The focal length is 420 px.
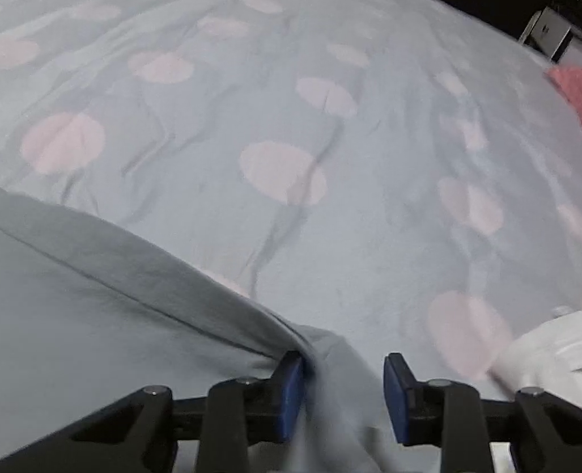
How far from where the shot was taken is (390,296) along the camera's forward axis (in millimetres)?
268

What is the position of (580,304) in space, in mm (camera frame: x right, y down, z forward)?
(264, 61, 321)

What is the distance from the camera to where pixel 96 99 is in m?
0.325

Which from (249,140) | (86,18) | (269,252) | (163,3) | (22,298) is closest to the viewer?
(22,298)

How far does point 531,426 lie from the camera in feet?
0.210

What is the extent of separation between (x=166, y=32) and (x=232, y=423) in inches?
18.78

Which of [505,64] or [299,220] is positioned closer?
[299,220]

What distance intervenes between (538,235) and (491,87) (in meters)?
0.374

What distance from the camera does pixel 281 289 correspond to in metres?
0.251

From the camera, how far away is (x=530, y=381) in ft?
0.699

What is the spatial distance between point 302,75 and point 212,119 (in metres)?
0.147

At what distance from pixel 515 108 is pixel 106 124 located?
601mm

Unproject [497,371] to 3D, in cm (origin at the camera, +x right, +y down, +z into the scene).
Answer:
(13.0, 8.6, 23.7)

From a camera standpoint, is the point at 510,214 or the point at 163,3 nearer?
the point at 510,214

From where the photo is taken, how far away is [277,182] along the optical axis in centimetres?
31.4

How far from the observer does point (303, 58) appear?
47.9cm

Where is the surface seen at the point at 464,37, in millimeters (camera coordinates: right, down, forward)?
(377, -460, 828)

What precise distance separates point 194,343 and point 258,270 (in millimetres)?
87

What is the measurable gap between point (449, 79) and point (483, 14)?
1.583 metres

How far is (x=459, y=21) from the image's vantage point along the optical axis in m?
0.954

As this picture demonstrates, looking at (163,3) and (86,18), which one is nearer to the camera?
(86,18)

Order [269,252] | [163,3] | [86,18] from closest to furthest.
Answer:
[269,252] < [86,18] < [163,3]

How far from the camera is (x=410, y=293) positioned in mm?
275
